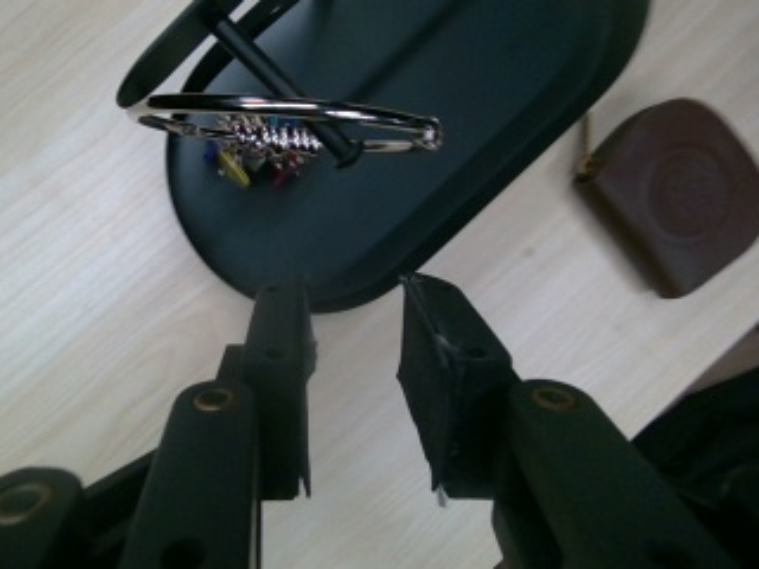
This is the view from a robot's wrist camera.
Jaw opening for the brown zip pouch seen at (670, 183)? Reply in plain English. For the brown zip pouch seen at (670, 183), the width is 8.8 cm.
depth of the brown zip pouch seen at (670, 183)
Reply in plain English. The range from the camera to the brown zip pouch seen at (670, 183) is 29.6 cm.
